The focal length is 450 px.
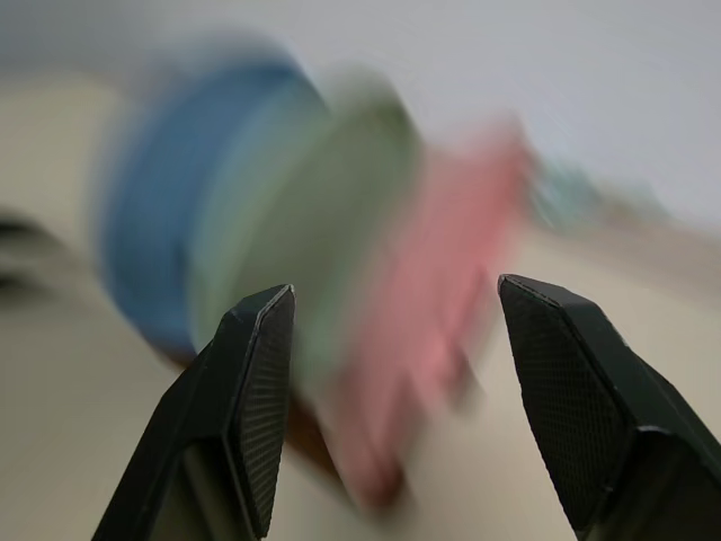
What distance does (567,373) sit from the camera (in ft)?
0.233

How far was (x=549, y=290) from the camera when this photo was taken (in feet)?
0.277

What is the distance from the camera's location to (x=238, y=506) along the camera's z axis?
0.066 meters

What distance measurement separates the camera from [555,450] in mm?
76

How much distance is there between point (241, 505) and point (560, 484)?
5.2 cm

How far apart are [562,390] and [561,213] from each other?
1.632 feet

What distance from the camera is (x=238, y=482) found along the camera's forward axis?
2.48 inches

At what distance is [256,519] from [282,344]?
0.097 feet

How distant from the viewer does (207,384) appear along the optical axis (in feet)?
0.211

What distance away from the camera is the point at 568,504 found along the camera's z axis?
72mm

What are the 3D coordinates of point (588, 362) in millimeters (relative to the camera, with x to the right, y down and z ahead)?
(35, 14, 66)

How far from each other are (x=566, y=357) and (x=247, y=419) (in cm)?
5.1

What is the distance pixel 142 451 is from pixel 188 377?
0.040 ft

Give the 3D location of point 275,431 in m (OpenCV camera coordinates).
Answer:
(-0.014, 0.028, 0.078)

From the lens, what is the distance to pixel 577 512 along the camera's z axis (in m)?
0.069

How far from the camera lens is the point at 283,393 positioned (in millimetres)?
85

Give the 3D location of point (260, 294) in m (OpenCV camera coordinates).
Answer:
(-0.019, 0.005, 0.091)
